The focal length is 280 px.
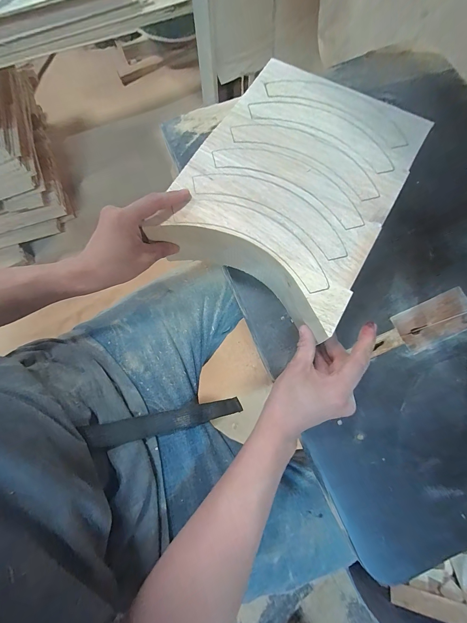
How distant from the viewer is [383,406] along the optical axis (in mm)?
356

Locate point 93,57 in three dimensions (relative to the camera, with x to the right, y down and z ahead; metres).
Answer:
(-0.859, -1.552, 1.732)

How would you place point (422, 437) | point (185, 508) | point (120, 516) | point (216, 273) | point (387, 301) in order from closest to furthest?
point (120, 516) → point (185, 508) → point (422, 437) → point (387, 301) → point (216, 273)

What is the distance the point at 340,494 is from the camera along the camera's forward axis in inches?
13.14

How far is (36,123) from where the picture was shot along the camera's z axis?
1269mm

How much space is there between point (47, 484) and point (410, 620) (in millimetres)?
957

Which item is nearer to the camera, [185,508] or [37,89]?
[185,508]

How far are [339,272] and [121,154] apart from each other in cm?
163.4

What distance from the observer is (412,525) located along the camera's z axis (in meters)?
0.324

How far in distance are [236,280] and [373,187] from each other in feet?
0.680

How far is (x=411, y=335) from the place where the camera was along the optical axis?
0.382 m

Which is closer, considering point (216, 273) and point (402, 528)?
point (402, 528)

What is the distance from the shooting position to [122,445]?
0.298m

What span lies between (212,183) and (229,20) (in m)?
0.386

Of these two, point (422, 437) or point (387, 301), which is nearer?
point (422, 437)

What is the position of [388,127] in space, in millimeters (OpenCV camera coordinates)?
(199, -236, 362)

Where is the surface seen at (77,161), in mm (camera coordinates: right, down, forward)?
(-813, -782, 1478)

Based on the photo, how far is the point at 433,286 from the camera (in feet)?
1.314

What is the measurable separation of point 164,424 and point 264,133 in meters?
0.384

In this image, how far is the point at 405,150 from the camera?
353 millimetres

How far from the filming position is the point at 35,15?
2.400 ft

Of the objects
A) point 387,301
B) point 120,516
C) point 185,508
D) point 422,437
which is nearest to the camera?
point 120,516

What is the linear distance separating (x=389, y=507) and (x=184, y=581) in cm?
24.4
